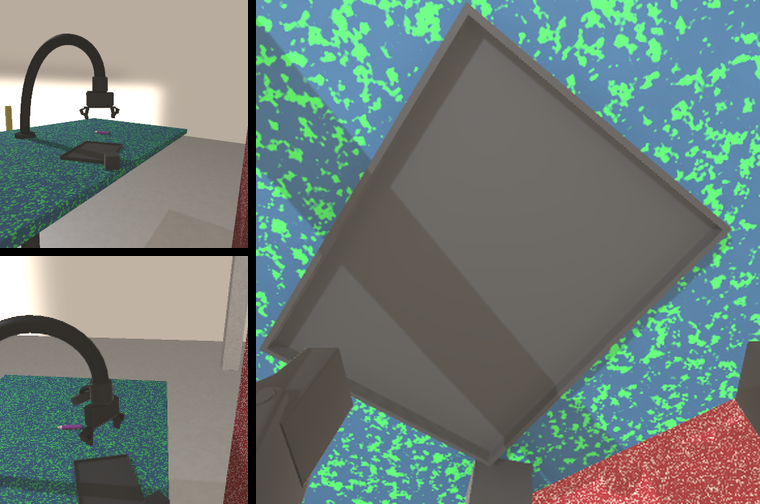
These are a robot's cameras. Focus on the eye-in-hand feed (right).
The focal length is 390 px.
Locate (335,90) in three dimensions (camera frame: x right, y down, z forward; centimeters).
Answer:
(-8.2, -7.8, 19.4)

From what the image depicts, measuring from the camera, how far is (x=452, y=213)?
212mm

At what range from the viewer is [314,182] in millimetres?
214

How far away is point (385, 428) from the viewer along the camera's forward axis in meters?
0.282

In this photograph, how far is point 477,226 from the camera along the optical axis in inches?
8.44

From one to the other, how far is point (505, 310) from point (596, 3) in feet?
0.537

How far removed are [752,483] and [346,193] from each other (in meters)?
0.619

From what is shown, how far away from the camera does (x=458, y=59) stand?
182mm

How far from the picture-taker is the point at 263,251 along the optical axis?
0.759ft

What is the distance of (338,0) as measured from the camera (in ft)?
0.588

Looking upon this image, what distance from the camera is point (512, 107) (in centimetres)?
18.9

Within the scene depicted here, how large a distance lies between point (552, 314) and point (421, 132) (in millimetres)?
124

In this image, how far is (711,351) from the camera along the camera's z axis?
0.792ft

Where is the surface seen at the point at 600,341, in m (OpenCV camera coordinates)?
(0.058, 0.056, 0.238)

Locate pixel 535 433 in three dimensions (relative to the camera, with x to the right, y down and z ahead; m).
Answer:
(0.019, 0.129, 0.277)
